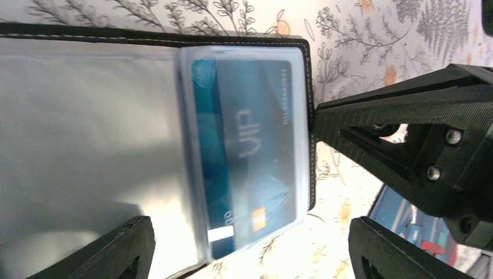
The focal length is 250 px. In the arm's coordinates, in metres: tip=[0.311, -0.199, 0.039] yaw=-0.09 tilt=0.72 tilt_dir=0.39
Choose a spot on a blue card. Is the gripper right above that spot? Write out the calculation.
Blue card: pixel (256, 139)
Spot straight below the gripper: (224, 212)
Gap right in the picture: about 0.017 m
Gap up in the picture: about 0.031 m
Picture right, in the arm's axes = (cos(yaw), sin(yaw)) = (cos(-0.09), sin(-0.09)) = (0.996, -0.090)
Picture up, in the arm's axes = (-sin(yaw), cos(yaw)) = (0.090, 0.996)
Move = gap right * picture right + gap up * picture up = 0.017 * (0.996, -0.090) + 0.031 * (0.090, 0.996) = (0.020, 0.029) m
New position = tip + move = (0.311, -0.199) + (0.020, 0.029) = (0.331, -0.170) m
Length of the move = sqrt(0.020^2 + 0.029^2) = 0.035 m
Lined up (within 0.02 m)? 0.035 >= 0.02, so no
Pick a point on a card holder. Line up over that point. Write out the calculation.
Card holder: pixel (157, 115)
Spot straight below the gripper: (224, 212)
Gap right in the picture: about -0.024 m
Gap up in the picture: about 0.044 m
Picture right, in the arm's axes = (cos(yaw), sin(yaw)) = (cos(-0.09), sin(-0.09)) = (0.996, -0.090)
Picture up, in the arm's axes = (-sin(yaw), cos(yaw)) = (0.090, 0.996)
Move = gap right * picture right + gap up * picture up = -0.024 * (0.996, -0.090) + 0.044 * (0.090, 0.996) = (-0.020, 0.046) m
New position = tip + move = (0.311, -0.199) + (-0.020, 0.046) = (0.291, -0.153) m
Length of the move = sqrt((-0.020)^2 + 0.046^2) = 0.050 m
Lined up before the move (within 0.02 m)? 0.050 >= 0.02, so no
